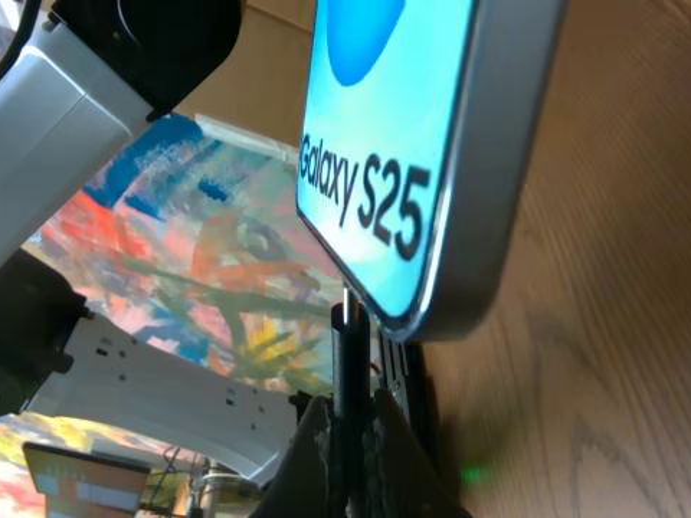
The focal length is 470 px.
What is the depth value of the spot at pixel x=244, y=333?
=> 48.5 inches
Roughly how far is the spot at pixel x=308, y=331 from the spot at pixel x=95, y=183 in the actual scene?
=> 24.3 inches
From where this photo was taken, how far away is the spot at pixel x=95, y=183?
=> 34.8 inches
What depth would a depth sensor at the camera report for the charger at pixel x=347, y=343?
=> 3.4 inches
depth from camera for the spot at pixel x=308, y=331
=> 48.5 inches
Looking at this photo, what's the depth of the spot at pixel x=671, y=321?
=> 11.4 inches
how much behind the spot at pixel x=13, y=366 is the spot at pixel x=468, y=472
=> 5.5 inches
